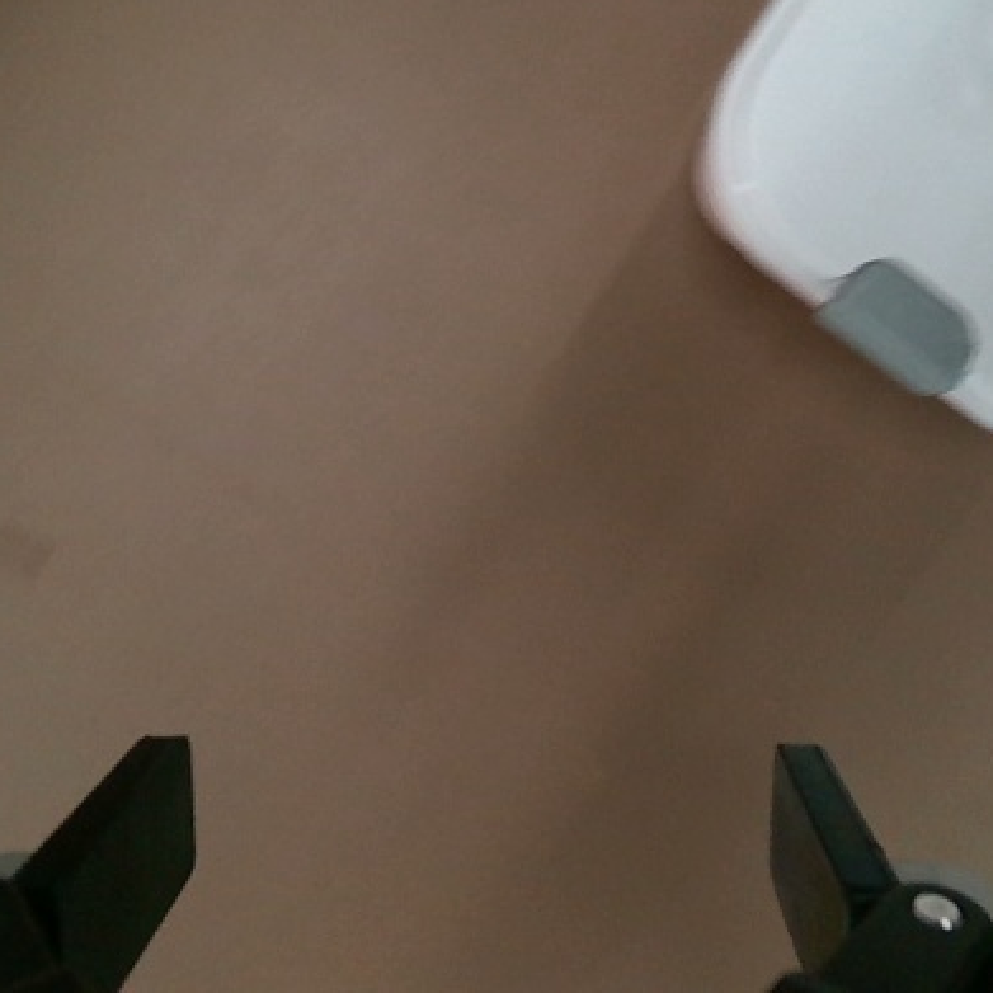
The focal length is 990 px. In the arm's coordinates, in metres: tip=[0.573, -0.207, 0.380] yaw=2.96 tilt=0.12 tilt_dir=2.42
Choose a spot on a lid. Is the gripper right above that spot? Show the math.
Lid: pixel (946, 206)
Spot straight below the gripper: (460, 407)
Gap right in the picture ≈ 0.205 m
Gap up in the picture ≈ 0.099 m
Picture right, in the arm's axes = (cos(yaw), sin(yaw)) = (cos(2.96), sin(2.96)) = (-0.984, 0.181)
Picture up, in the arm's axes = (-sin(yaw), cos(yaw)) = (-0.181, -0.984)
Move = gap right × picture right + gap up × picture up = 0.205 × (-0.984, 0.181) + 0.099 × (-0.181, -0.984) = (-0.220, -0.060) m
Target = tip + move = (0.573, -0.207) + (-0.220, -0.060) = (0.353, -0.267) m
Length of the move = √((-0.220)² + (-0.060)²) = 0.228 m
Lined up (within 0.02 m)? 0.228 ≥ 0.02, so no
